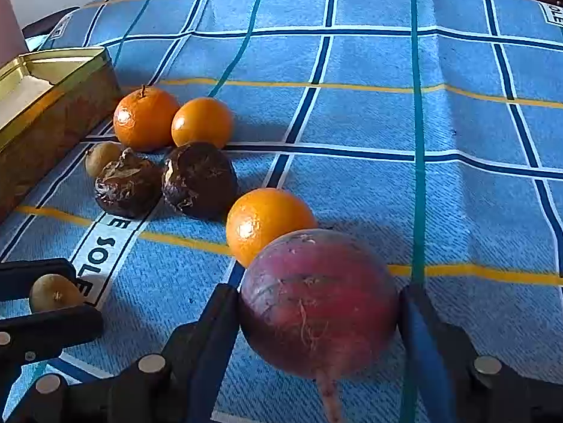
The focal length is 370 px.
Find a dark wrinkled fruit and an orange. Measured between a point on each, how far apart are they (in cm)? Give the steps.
Dark wrinkled fruit: at (200, 182), depth ≈ 17.0 cm
Orange: at (263, 215), depth ≈ 14.1 cm
Difference across the image ≈ 3.8 cm
Depth difference = 17.0 − 14.1 = 2.9 cm
Distance = √(difference across the image² + depth difference²) = √(3.8² + 2.9²) = 4.8 cm
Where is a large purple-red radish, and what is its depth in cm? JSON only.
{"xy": [317, 302], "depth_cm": 9.8}
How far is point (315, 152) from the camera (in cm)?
21.5
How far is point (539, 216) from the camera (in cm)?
17.1
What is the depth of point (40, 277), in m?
0.134
